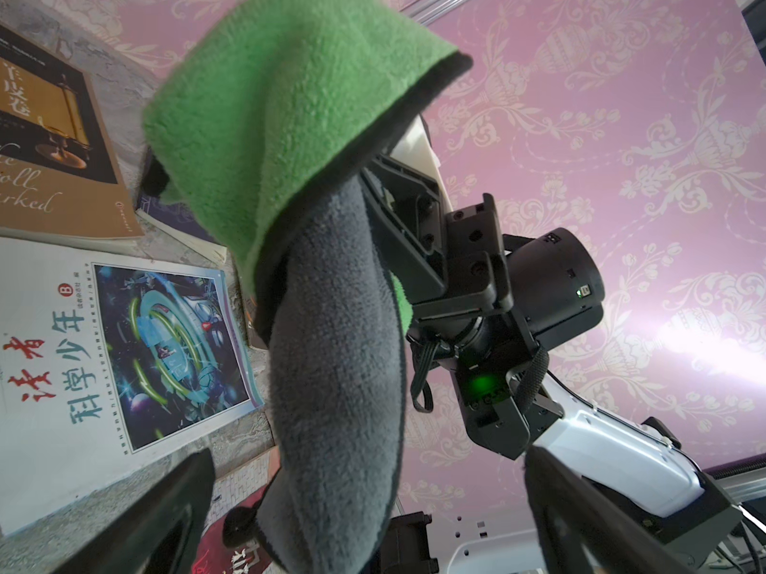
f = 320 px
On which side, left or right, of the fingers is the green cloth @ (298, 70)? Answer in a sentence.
The green cloth @ (298, 70) is positioned to the gripper's left.
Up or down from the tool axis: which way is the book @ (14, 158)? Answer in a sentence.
To aim directly at the book @ (14, 158), the end effector must shift, in its own frame, up.
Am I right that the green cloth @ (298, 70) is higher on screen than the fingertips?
Yes.
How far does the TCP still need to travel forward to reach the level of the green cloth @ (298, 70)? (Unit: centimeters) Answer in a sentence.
Looking down the gripper's axis, the fingertips are behind the green cloth @ (298, 70) by 3.8 cm.
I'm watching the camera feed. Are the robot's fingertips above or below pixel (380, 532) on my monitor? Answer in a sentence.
The robot's fingertips appear above pixel (380, 532) in the image.
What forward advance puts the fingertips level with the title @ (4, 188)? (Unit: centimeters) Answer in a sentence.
For the fingertips to be even with the title @ (4, 188), the arm must advance 19.1 cm.
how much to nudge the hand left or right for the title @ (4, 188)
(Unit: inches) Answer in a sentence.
The left-right offset of the title @ (4, 188) with respect to the end effector is 11.2 in left.
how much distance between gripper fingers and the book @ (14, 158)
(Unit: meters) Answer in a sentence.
Right now, the book @ (14, 158) is 0.368 m from the gripper tips.
